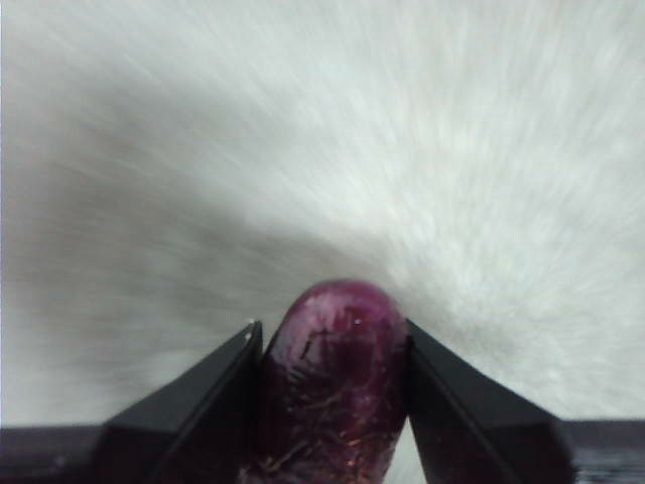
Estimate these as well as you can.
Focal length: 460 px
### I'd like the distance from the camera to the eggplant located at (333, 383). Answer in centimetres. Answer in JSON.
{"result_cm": 10.4}

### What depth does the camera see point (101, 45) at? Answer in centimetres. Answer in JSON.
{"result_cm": 20.9}

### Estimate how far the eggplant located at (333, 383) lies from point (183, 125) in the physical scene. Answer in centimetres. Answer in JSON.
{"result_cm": 14.1}

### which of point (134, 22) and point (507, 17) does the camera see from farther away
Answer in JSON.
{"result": "point (134, 22)"}

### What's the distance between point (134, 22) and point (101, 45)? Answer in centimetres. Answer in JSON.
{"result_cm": 1.9}

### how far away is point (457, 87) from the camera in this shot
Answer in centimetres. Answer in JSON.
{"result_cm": 18.0}

